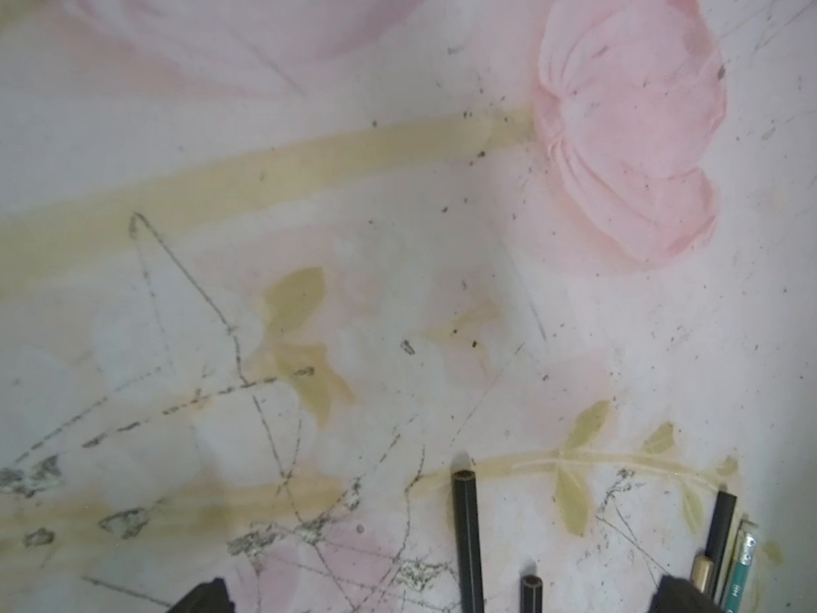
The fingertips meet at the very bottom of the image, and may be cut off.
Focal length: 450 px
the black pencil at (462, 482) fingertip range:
4.5 centimeters
